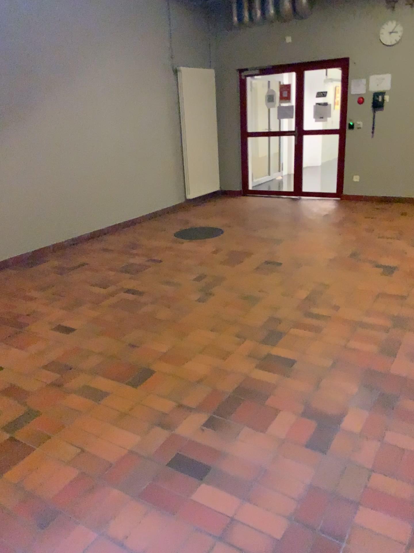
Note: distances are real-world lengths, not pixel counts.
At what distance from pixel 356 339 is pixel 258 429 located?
116 cm

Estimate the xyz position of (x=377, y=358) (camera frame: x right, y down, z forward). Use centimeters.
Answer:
(106, 55, 283)

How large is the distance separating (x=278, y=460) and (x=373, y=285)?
2332 mm

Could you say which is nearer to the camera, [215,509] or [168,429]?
[215,509]

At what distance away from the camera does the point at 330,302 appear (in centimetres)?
368

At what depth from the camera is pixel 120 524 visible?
5.82 ft

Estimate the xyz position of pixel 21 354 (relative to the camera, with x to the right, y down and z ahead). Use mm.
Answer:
(-1261, 572, 3123)

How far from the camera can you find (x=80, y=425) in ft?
7.76

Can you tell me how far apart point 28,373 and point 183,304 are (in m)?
1.36

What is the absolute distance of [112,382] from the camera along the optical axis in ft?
8.96

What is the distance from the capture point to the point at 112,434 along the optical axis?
2.29m

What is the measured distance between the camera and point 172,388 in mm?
2641

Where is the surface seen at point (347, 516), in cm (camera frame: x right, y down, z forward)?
(55, 95, 177)

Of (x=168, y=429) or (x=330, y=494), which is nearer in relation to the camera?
(x=330, y=494)

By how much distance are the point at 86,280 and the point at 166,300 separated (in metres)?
1.01

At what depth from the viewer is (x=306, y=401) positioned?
246 cm

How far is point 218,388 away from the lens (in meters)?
2.62

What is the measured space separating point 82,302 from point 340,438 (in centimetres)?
252

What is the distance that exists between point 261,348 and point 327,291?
3.69 ft

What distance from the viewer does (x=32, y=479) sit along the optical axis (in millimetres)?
2023
